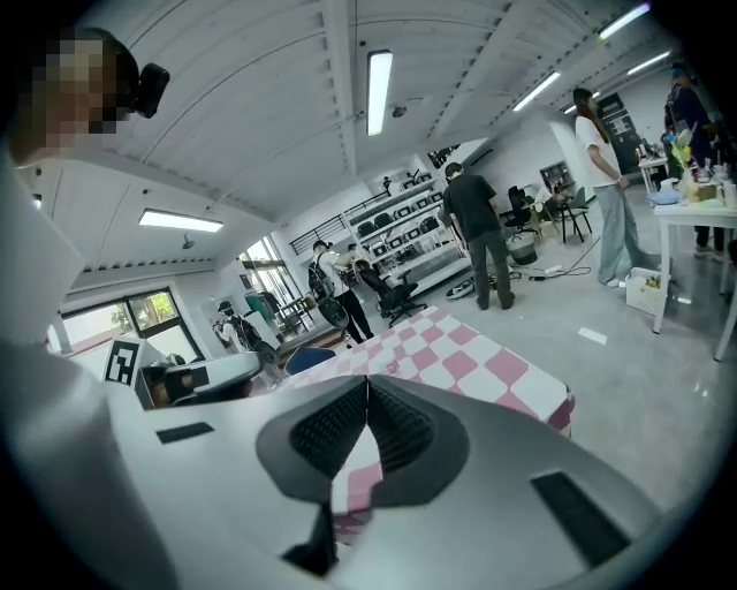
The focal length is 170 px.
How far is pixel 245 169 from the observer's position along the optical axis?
1.689 metres

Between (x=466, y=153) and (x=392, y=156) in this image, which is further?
(x=466, y=153)

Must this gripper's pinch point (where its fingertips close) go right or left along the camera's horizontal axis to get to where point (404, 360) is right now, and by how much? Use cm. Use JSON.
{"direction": "right", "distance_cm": 11.5}

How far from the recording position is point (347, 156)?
2520 mm

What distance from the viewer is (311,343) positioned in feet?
11.190

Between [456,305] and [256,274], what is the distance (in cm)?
519.9

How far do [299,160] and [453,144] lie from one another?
3307mm

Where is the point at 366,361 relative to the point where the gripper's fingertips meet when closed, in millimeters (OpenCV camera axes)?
(0, 197, 489)

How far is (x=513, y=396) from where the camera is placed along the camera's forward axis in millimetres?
221

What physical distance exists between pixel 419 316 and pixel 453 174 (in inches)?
67.14

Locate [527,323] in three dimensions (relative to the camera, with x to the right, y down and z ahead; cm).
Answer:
(143.9, 29.0, 123.5)

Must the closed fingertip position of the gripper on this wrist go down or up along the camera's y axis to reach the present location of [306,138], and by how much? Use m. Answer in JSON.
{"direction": "up", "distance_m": 2.009}

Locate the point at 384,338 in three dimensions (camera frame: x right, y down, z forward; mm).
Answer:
(63, 193, 698)

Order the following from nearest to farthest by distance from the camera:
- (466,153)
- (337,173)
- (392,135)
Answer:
(392,135) < (337,173) < (466,153)

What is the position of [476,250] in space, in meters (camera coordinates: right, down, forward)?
(1.084, -0.410, 1.572)

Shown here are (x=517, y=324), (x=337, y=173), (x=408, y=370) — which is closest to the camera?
(x=408, y=370)

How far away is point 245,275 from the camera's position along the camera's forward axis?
4.314 meters

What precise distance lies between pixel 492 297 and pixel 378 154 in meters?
3.298

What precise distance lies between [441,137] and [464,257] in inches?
106.83

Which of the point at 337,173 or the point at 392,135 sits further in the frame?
the point at 337,173

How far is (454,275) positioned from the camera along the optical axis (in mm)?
3232

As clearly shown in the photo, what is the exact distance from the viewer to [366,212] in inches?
113.47

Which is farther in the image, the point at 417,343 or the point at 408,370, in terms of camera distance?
the point at 417,343

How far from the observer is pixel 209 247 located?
2.723 meters

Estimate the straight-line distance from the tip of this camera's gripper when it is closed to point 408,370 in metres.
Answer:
0.393

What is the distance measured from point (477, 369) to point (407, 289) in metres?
2.072

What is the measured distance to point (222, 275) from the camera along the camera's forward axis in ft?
11.549
